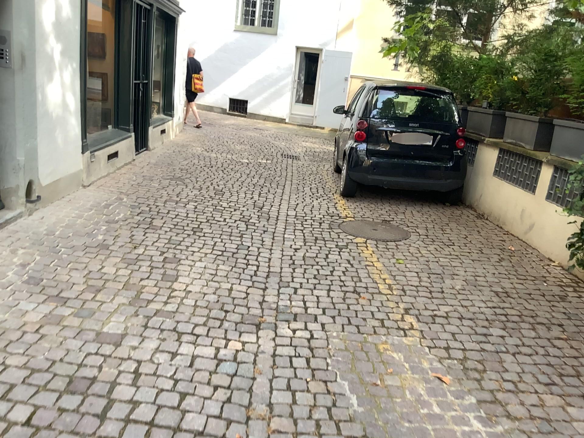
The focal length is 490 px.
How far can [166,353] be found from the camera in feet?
8.03

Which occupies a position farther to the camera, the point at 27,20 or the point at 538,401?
the point at 27,20

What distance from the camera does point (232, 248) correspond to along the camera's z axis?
13.3 ft

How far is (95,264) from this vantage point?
3.36 meters

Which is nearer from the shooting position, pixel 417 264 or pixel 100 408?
pixel 100 408

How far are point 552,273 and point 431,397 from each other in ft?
8.12

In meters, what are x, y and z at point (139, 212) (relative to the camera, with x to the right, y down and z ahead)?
(-1.42, -0.07, 4.66)

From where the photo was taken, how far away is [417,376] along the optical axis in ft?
8.16

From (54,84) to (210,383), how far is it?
332cm

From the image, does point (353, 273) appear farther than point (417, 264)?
No

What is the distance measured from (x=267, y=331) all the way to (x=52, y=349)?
3.67 ft

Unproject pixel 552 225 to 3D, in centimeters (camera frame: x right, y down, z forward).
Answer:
(256, 6, 470)

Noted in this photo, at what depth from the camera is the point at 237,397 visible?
86.7 inches

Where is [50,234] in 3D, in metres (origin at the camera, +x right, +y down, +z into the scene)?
(-1.84, 0.12, 3.76)

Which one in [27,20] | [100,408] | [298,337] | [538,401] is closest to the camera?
[100,408]

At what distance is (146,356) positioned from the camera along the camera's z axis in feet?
7.87

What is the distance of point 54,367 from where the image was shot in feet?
7.22

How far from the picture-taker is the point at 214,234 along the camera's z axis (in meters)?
4.34

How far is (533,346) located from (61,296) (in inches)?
111

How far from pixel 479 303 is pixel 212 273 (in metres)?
1.91

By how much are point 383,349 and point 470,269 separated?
1746 mm

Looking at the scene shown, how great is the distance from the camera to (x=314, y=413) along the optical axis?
215 cm

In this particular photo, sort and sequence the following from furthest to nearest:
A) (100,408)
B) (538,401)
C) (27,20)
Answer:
(27,20) > (538,401) > (100,408)
